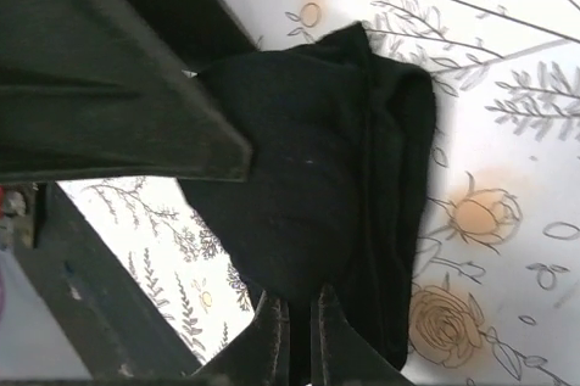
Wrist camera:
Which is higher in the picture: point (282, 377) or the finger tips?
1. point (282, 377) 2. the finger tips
2
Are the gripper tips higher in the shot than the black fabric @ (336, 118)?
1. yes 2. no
2
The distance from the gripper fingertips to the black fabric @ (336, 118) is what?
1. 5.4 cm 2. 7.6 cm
1
